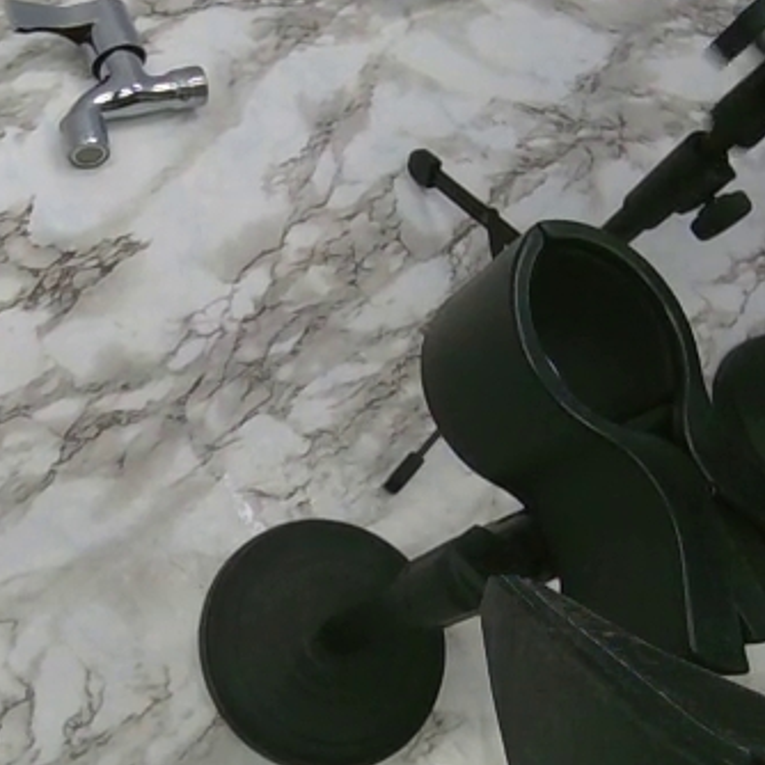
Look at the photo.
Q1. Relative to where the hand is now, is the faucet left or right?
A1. The faucet? left.

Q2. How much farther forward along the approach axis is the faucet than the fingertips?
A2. 376 millimetres more.

